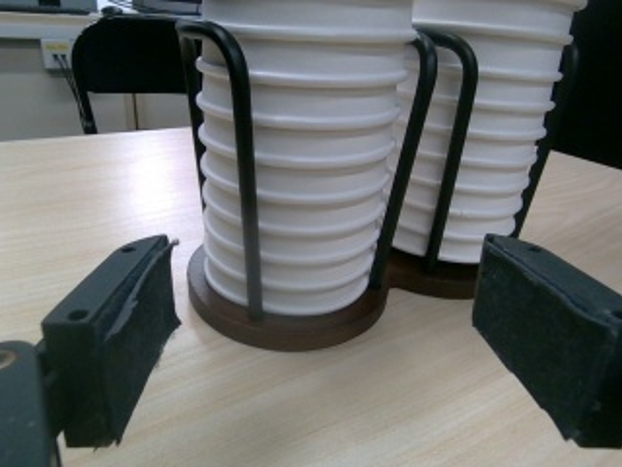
### What's the range from the camera to the point at (x=360, y=141)?
16.1 cm

### What's the range from the camera to the point at (x=57, y=425)?
6.1 cm

### What's the range from the camera to the point at (x=446, y=127)?
20.7 cm

### What's the range from the camera to the point at (x=207, y=316)?
19.6 cm

### What's the range from the camera to the point at (x=170, y=384)?
16.5 cm

### What's the range from the camera to the point at (x=142, y=380)?
7.8 cm

### Taking depth into account, what's the distance between the point at (x=446, y=127) and the point at (x=57, y=425)?
19.5 cm

### Depth of the point at (x=175, y=74) from the viewer?
97.6 cm

